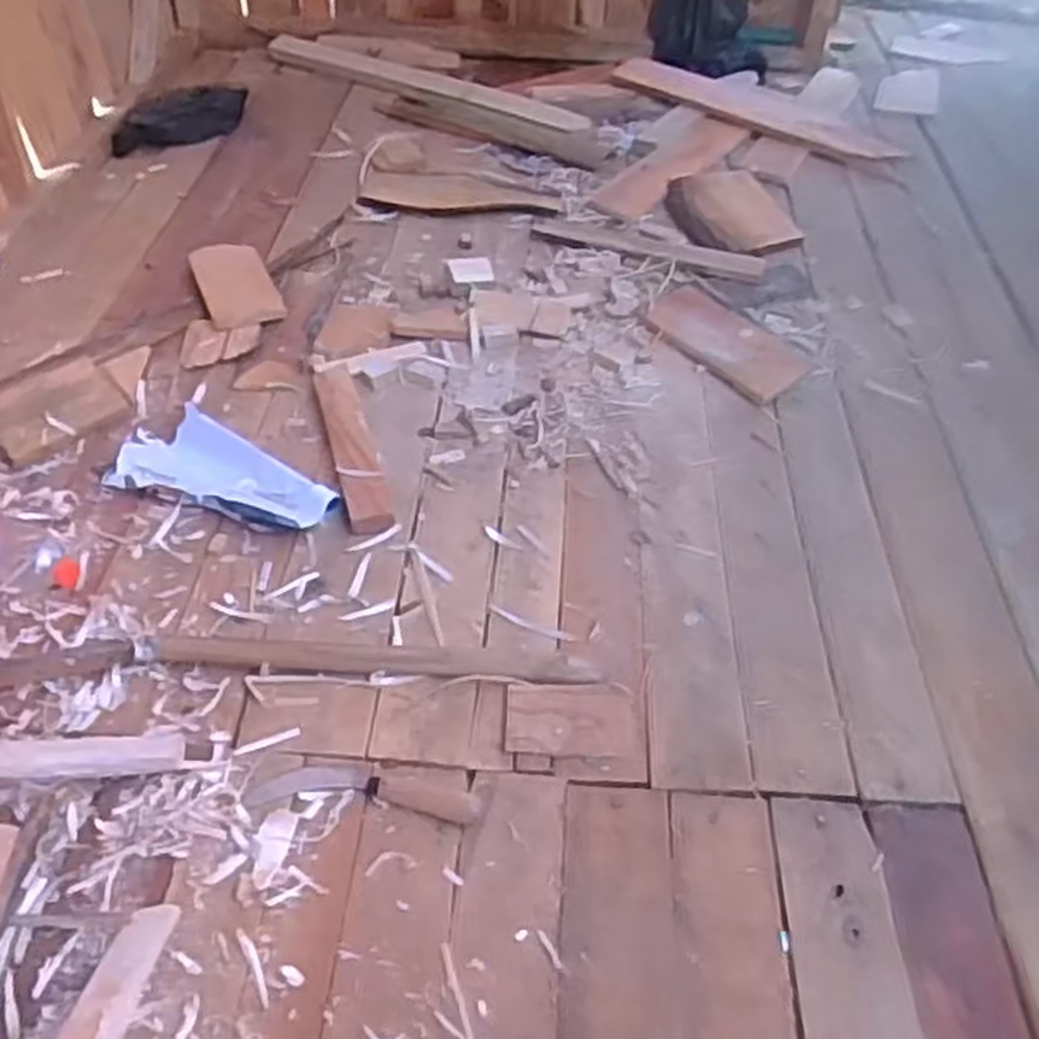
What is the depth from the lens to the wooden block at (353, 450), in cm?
113.7
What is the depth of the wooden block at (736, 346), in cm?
131.1
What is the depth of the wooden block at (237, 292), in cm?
134.9
